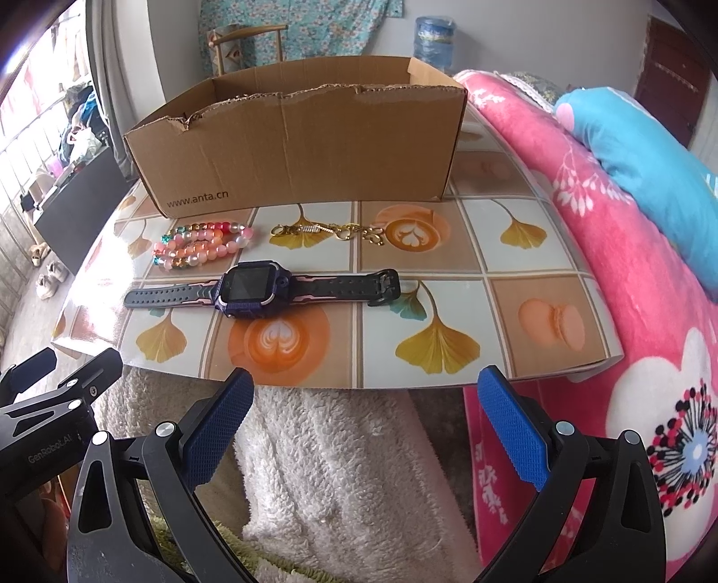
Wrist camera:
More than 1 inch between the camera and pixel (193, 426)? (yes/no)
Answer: Yes.
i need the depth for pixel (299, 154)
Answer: 6.9 inches or so.
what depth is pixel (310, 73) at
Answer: Depth: 10.0 inches.
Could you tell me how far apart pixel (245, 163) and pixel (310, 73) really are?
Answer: Estimated: 7.6 inches.
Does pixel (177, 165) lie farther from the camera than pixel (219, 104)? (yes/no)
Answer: Yes.
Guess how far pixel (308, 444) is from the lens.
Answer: Depth: 5.1 inches.
